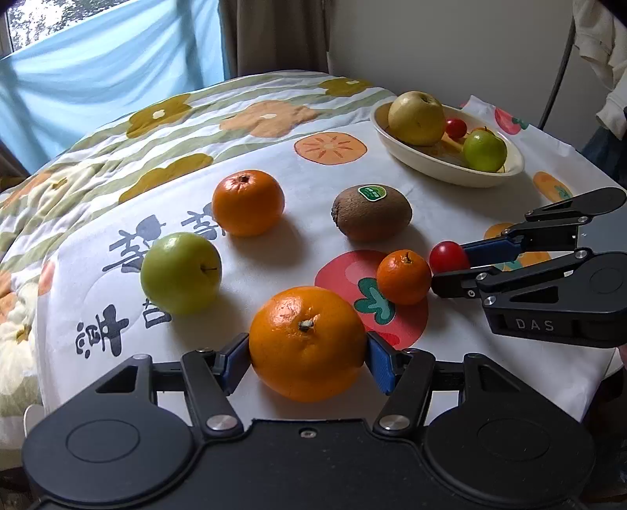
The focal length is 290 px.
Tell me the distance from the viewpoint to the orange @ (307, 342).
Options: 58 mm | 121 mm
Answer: 121 mm
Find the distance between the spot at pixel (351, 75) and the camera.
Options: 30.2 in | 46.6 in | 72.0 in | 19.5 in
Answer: 46.6 in
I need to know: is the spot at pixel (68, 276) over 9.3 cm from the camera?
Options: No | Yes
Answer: Yes
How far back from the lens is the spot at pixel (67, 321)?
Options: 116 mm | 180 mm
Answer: 180 mm
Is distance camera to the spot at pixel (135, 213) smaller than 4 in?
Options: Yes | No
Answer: No
